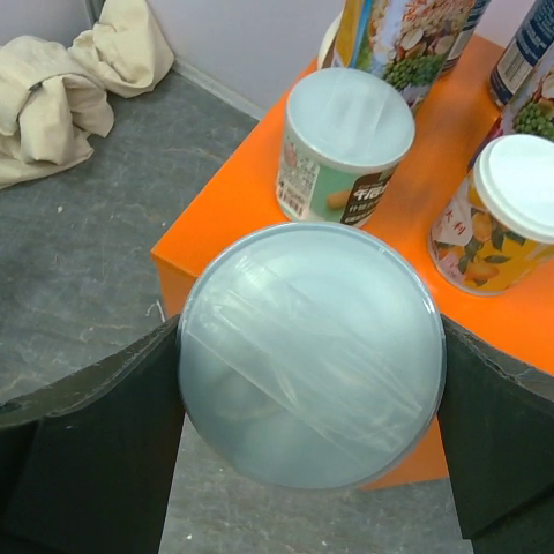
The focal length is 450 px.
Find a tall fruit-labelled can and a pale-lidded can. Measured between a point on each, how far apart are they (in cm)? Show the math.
Tall fruit-labelled can: pixel (399, 40), depth ≈ 23.7 cm
Pale-lidded can: pixel (525, 201), depth ≈ 22.0 cm
Difference across the image ≈ 10.6 cm
Depth difference = 23.7 - 22.0 = 1.7 cm
Total distance = √(difference across the image² + depth difference²) = √(10.6² + 1.7²) = 10.7 cm
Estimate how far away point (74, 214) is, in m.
0.637
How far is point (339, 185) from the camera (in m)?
0.232
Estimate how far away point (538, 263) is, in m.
0.243
